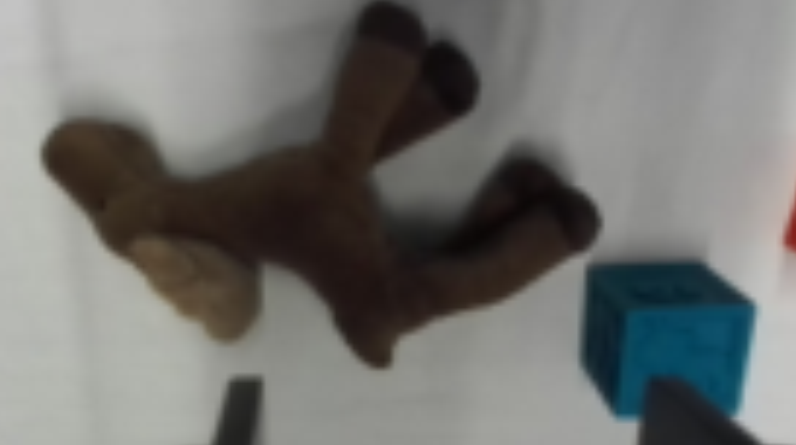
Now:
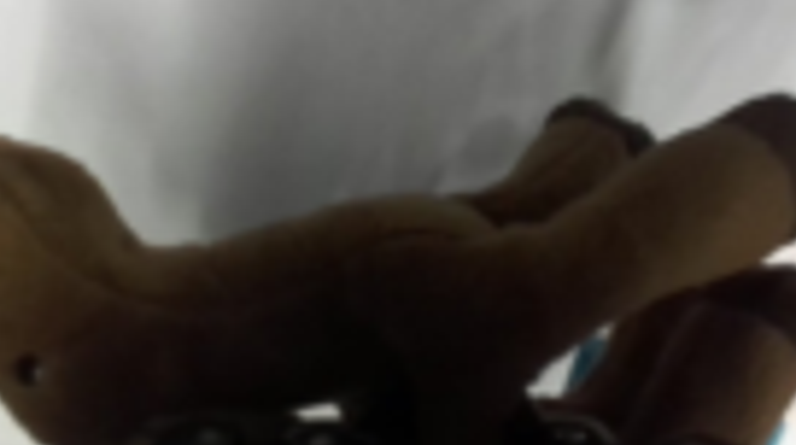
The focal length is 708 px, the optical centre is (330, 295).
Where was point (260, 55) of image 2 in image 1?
[273, 116]
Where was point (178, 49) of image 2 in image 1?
[213, 128]
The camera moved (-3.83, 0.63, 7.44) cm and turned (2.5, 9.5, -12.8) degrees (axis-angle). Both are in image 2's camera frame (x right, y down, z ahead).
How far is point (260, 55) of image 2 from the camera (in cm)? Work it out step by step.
Same point in image 1: (273, 116)
Lens distortion: small
Corrected for the turn = (273, 116) rotated by (-2.5, -9.5, 12.8) degrees = (193, 123)
Shift in y = 123 − 55 = 68 px
Pixels from centre = 123 − 295 = -172 px
Depth = (focal length × move down − pixels from centre × move ahead) ÷ shift = (708 × 0.63 − (-172) × 7.44) ÷ 68 = (446.04 − (-1279.68)) ÷ 68 = 1725.72 ÷ 68 = 25.4 cm
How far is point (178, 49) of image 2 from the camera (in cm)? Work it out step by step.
Same point in image 1: (213, 128)
Lens distortion: small
Corrected for the turn = (213, 128) rotated by (-2.5, -9.5, 12.8) degrees = (129, 119)
Shift in y = 119 − 49 = 70 px
Pixels from centre = 119 − 295 = -176 px
Depth = (focal length × move down − pixels from centre × move ahead) ÷ shift = (708 × 0.63 − (-176) × 7.44) ÷ 70 = (446.04 − (-1309.44)) ÷ 70 = 1755.48 ÷ 70 = 25.1 cm
